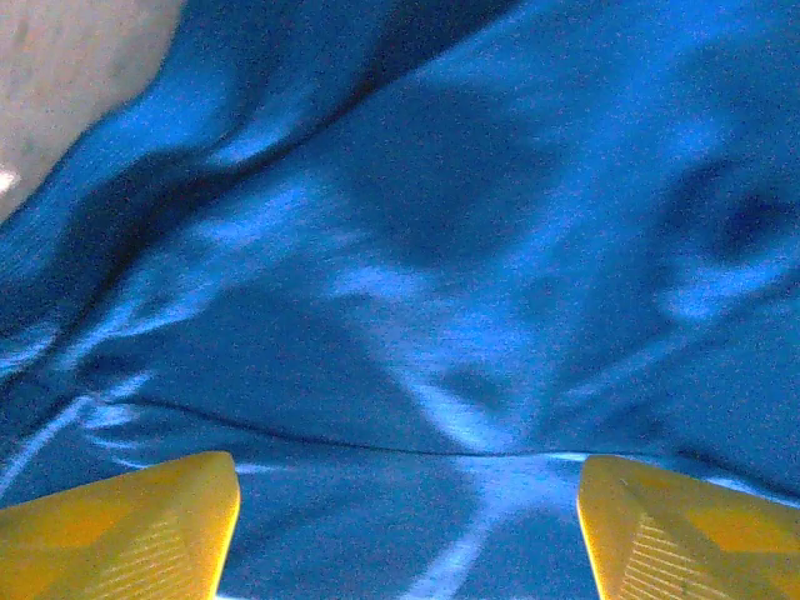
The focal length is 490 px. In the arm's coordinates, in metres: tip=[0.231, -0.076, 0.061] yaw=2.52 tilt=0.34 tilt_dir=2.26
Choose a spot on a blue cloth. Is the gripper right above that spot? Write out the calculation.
Blue cloth: pixel (413, 256)
Spot straight below the gripper: (342, 319)
Gap right in the image ≈ 0.021 m
Gap up in the image ≈ 0.017 m
Image right, in the arm's axes = (cos(yaw), sin(yaw)) = (cos(2.52), sin(2.52)) = (-0.813, 0.582)
Image up, in the arm's axes = (-sin(yaw), cos(yaw)) = (-0.582, -0.813)
Move = gap right · image right + gap up · image up = 0.021 · (-0.813, 0.582) + 0.017 · (-0.582, -0.813) = (-0.027, -0.002) m
Target = tip + move = (0.231, -0.076) + (-0.027, -0.002) = (0.204, -0.078) m
Distance to move = √((-0.027)² + (-0.002)²) = 0.027 m
Lined up (within 0.02 m)? 0.027 ≥ 0.02, so no
